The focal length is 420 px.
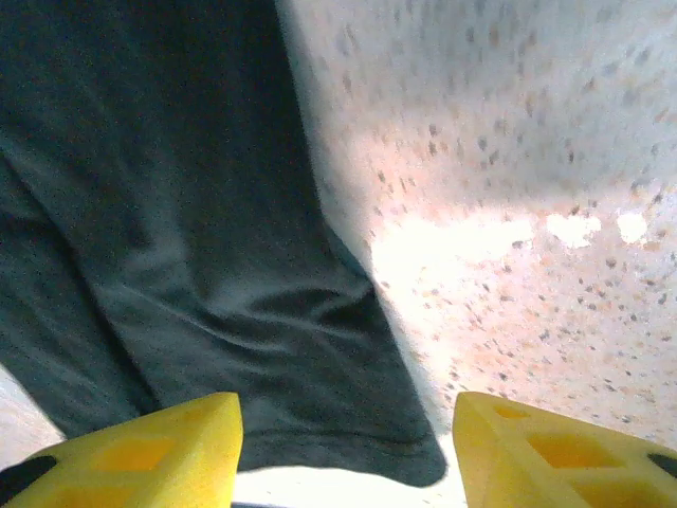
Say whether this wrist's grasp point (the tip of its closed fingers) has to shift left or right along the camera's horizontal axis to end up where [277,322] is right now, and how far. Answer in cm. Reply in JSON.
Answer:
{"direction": "left", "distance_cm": 2.7}

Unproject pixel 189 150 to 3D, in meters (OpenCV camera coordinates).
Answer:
(-0.051, -0.036, 0.140)

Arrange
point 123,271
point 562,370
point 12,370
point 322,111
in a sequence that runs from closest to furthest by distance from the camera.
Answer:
point 322,111 < point 562,370 < point 123,271 < point 12,370

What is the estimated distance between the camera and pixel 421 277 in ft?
0.474

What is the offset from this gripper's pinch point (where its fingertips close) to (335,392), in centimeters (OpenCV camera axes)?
(-0.3, 2.4, 8.7)

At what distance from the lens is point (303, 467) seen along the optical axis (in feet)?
0.724

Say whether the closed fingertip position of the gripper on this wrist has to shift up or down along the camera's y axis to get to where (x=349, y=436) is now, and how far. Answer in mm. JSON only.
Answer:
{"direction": "down", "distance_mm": 49}

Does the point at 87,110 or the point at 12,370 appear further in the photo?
the point at 12,370

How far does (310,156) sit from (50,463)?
0.101m

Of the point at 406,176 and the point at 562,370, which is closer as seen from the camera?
the point at 406,176

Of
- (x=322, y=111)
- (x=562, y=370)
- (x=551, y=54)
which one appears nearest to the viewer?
(x=551, y=54)

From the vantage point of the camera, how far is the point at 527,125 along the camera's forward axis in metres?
0.112

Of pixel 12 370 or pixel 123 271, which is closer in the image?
pixel 123 271

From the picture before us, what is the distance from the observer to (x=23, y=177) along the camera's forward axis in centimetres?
16.4

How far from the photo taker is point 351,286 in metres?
0.149

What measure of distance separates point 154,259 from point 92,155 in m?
0.045

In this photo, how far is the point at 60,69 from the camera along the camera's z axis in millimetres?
137

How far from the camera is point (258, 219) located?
0.478 ft

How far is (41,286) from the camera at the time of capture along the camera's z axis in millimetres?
183

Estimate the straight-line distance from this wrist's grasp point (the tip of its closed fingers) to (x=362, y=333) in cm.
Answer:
6.6

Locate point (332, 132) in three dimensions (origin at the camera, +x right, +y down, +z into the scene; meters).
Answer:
(-0.002, -0.038, 0.127)

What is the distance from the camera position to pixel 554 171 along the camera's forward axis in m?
0.116

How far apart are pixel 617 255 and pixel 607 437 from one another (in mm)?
74

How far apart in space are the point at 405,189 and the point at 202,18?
0.254 ft

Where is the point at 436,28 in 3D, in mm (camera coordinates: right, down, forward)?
(25, -59, 106)

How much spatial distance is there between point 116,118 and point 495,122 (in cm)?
12.3

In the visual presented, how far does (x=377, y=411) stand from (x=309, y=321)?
2.13 inches
